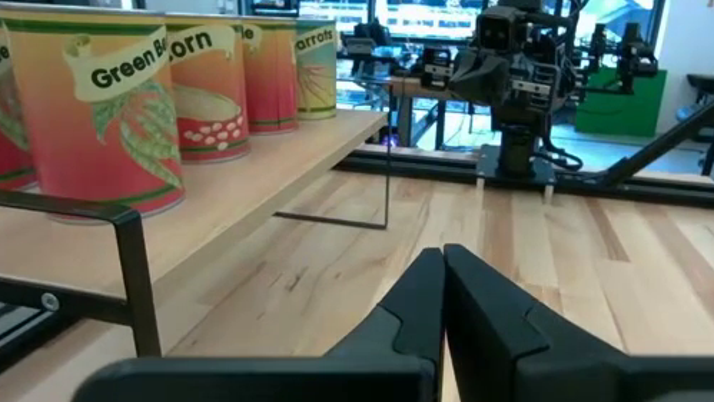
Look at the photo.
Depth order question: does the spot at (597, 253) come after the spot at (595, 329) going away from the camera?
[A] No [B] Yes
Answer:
B
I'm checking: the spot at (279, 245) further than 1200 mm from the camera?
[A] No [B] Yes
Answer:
A
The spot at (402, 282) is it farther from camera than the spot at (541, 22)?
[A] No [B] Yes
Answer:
A
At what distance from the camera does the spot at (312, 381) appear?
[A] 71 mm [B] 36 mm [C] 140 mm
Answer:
B
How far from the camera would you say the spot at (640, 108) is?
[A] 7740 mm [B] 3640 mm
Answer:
B
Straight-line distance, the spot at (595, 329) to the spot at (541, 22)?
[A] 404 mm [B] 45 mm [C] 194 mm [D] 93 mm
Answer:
A
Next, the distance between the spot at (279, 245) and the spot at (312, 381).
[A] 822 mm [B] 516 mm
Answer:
B
